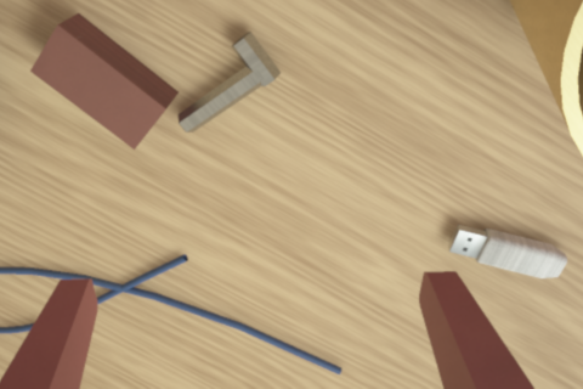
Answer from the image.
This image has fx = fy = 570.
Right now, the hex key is 11.5 cm from the gripper tips.
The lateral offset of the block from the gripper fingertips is 5.7 cm left.
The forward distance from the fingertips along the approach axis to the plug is 8.8 cm.
